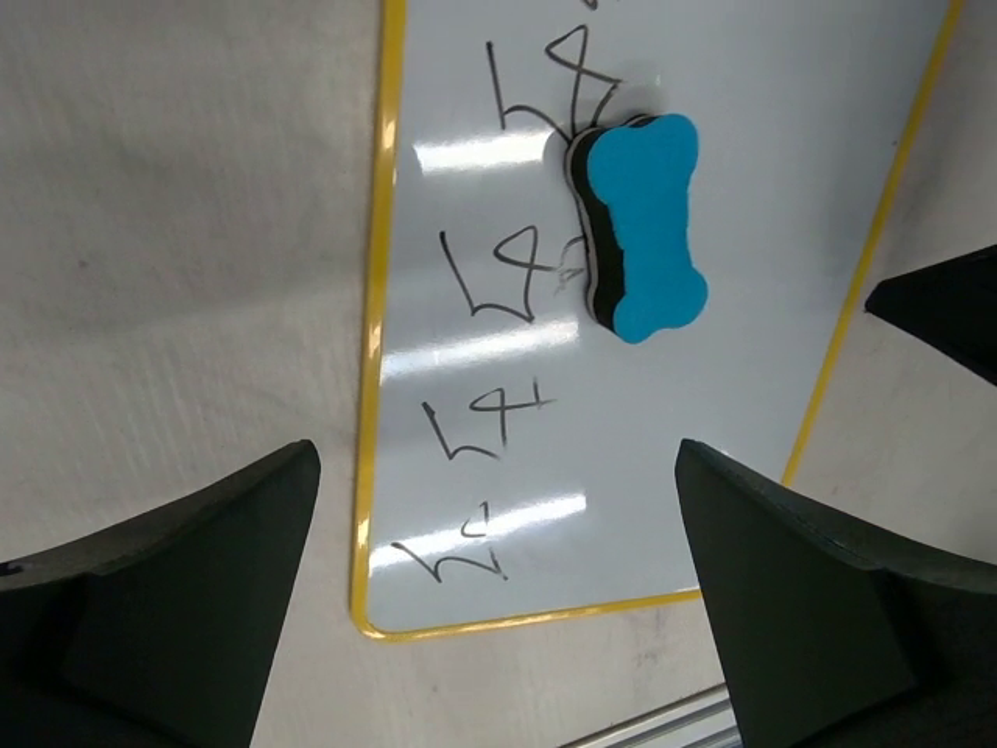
Input: fingertips to the whiteboard seen at [701, 423], forward component along the approach axis only? I need it in m. Roughly is fine. Leave out the unit. Don't guess: give "can't see it" if it isn't shown.
Output: 0.07
